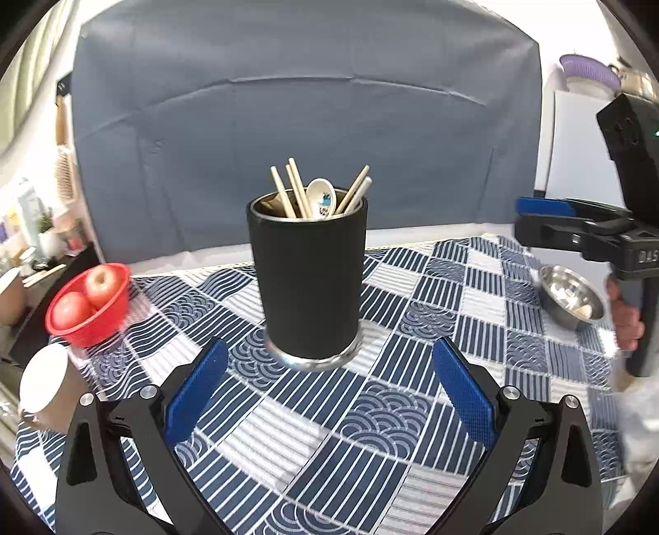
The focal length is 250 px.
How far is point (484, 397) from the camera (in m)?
0.064
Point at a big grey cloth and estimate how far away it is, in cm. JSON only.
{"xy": [193, 95], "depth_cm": 31.2}
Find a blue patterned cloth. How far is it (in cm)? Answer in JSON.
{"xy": [365, 446], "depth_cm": 17.7}
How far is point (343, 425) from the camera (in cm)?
19.7
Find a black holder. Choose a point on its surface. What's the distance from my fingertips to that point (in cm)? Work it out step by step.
Where the fingertips would meet: at (328, 333), depth ~ 13.1 cm
Black holder: at (309, 264), depth ~ 19.1 cm
Ahead = object depth - fingertip depth = 19.1 - 13.1 = 6.0 cm
Right of the fingertips ~ -1.4 cm
Down from the fingertips ~ -3.7 cm
Total distance = sqrt(ahead**2 + right**2 + down**2) = sqrt(6.0**2 + (-1.4)**2 + (-3.7)**2) = 7.2 cm
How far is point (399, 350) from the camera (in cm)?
27.0
